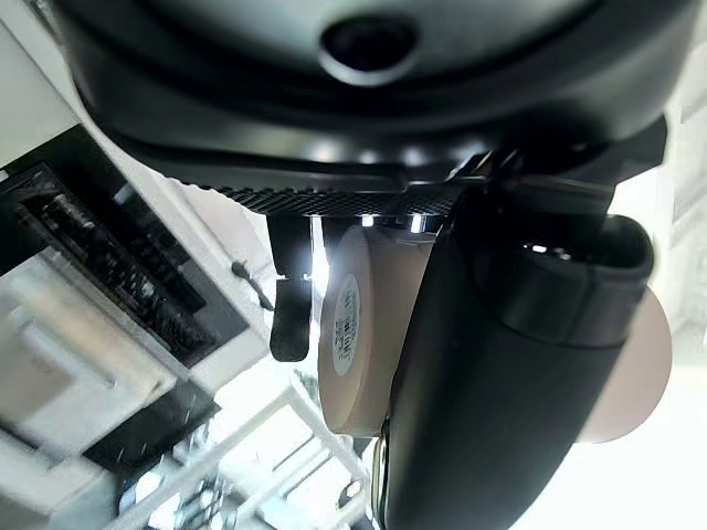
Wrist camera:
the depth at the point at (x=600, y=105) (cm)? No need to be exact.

approximately 5 cm

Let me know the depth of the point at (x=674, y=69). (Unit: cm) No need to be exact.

approximately 4 cm

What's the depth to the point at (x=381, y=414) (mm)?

approximately 88 mm

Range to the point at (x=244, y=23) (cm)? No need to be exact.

approximately 4 cm

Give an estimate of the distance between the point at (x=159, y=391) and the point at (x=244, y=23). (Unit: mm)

approximately 767 mm

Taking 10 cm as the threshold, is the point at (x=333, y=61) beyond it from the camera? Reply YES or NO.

NO

